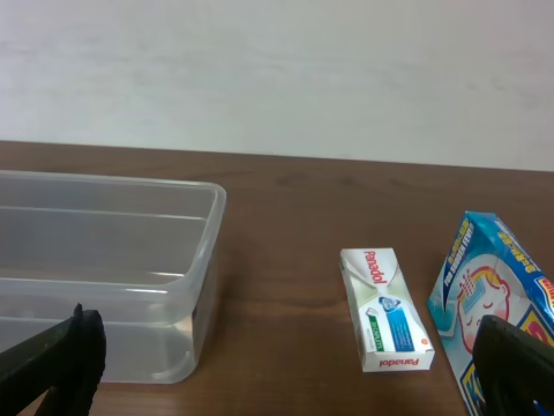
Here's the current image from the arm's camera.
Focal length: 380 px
Is the blue packet seen at (523, 312) out of reach for the gripper fingertips if they can only go 400 mm in a straight line? -> nope
Seen from the wrist camera, is moving the blue packet seen at (523, 312) toward the white Panadol box seen at (386, 311) a move to the right or to the left? -> left
Will moving the gripper forward by 370 mm overshoot the white Panadol box seen at (386, 311) at the fingertips? -> yep
